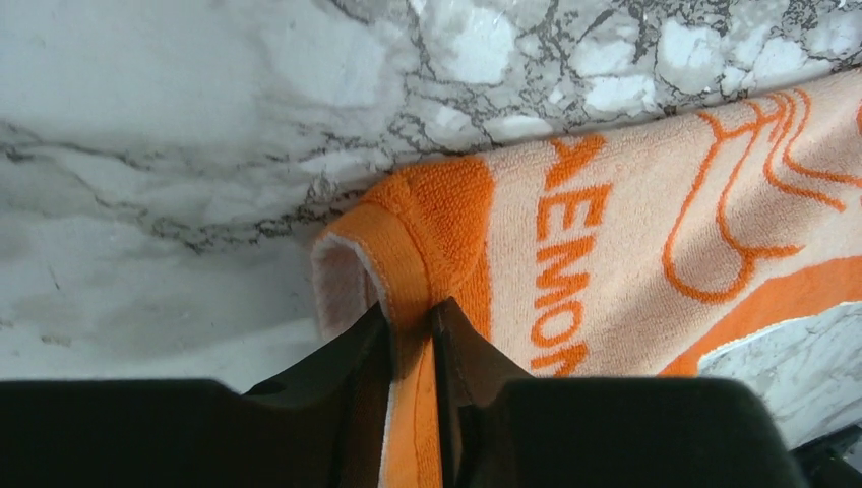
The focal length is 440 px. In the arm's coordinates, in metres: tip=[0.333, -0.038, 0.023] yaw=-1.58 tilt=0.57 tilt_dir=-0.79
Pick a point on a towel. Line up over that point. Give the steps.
Towel: pixel (623, 244)
Going straight down, the gripper lands at: (401, 287)
Error right in the picture ≈ 0.095 m
Error up in the picture ≈ 0.003 m
Picture right, in the arm's axes = (cos(yaw), sin(yaw)) = (cos(-1.58), sin(-1.58)) = (-0.009, -1.000)
Picture up, in the arm's axes = (-sin(yaw), cos(yaw)) = (1.000, -0.009)
Move = error right × picture right + error up × picture up = 0.095 × (-0.009, -1.000) + 0.003 × (1.000, -0.009) = (0.002, -0.095) m
Target = tip + move = (0.333, -0.038) + (0.002, -0.095) = (0.335, -0.133) m
Distance to move = √(0.002² + (-0.095)²) = 0.095 m
Lined up before moving (within 0.02 m)? 0.095 ≥ 0.02, so no
